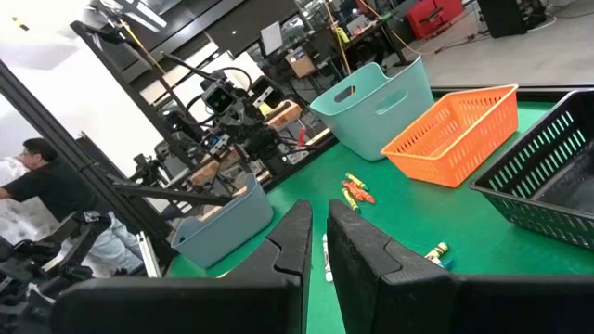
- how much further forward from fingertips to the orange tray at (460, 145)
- 0.238 meters
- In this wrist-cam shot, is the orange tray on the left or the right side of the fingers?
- right
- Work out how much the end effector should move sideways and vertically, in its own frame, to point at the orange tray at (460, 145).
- 0.181 meters to the right, then 0.045 meters down
